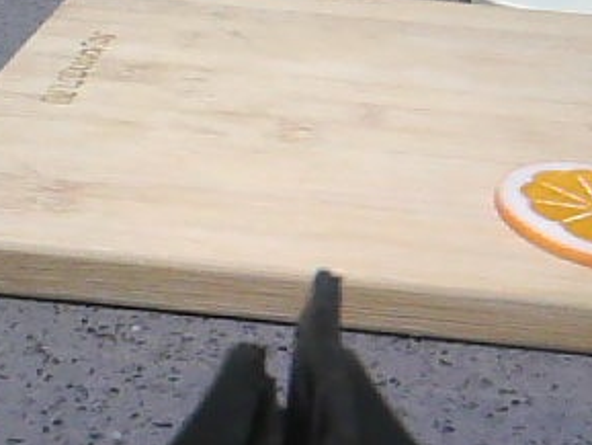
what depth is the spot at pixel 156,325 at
Approximately 251 mm.
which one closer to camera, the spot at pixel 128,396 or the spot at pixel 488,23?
The spot at pixel 128,396.
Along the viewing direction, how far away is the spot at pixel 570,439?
Approximately 226 mm.
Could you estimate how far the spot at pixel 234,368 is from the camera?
Approximately 115 mm.
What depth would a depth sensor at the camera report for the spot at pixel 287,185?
Approximately 288 mm.
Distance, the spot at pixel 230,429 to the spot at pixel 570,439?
Approximately 146 mm.
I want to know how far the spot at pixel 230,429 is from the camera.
Approximately 99 mm.
